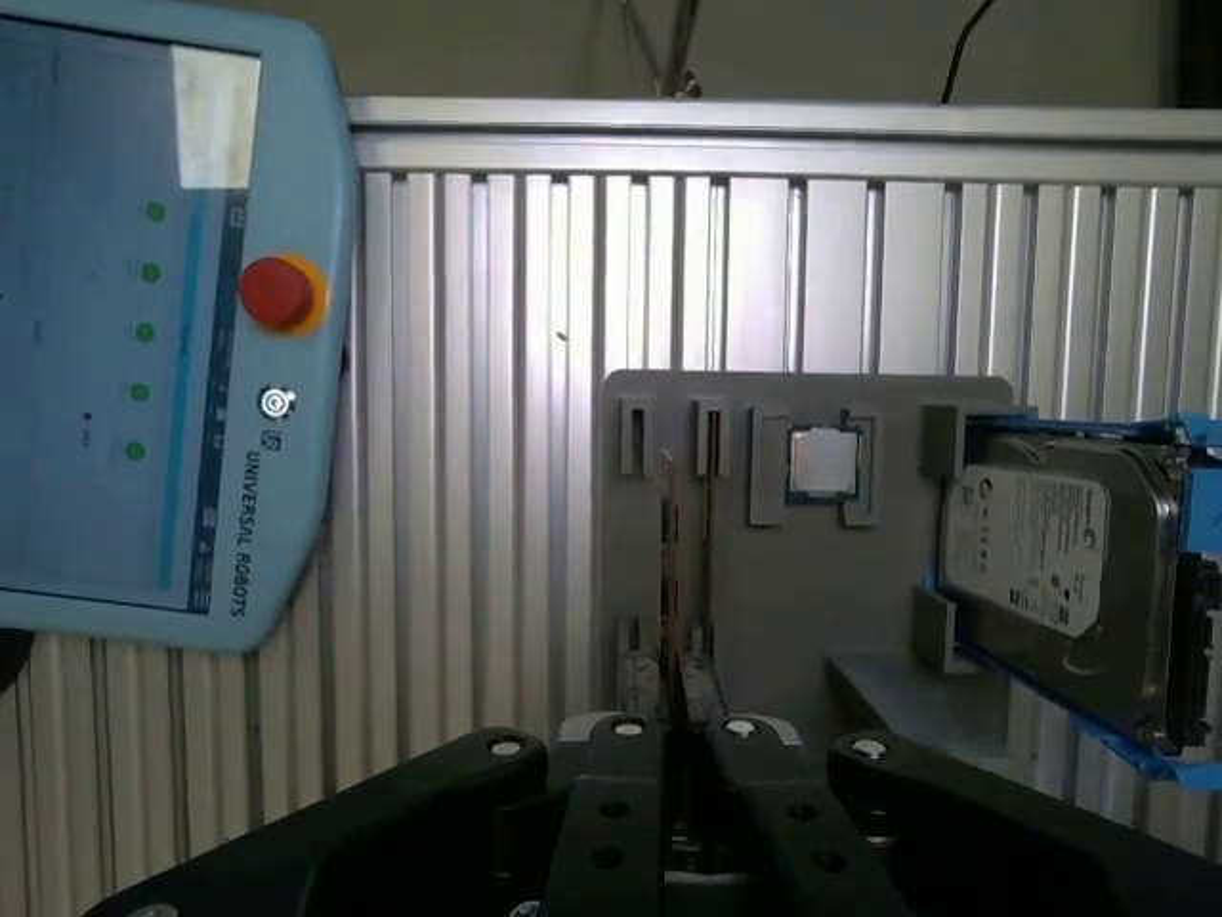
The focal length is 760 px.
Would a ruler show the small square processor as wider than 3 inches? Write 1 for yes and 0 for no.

0

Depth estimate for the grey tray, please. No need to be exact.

15 inches.

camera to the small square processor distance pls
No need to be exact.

14 inches.

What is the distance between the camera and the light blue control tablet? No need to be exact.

14 inches.

